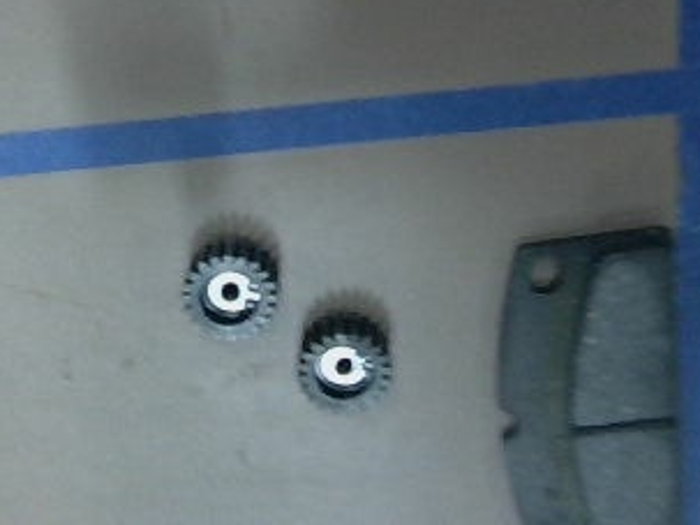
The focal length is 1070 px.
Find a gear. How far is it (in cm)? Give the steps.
Location: (232, 290)
Edge pixels: (231, 239), (231, 338)
Apparent span = 338 − 239 = 99 px
Physical span ≈ 2.4 cm
Depth = focal length × physical span / apparent span = 1070 × 2.4 / 99 = 25.9 cm
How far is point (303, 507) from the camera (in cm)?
26.6
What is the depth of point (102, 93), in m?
0.233
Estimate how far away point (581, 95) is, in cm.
23.2
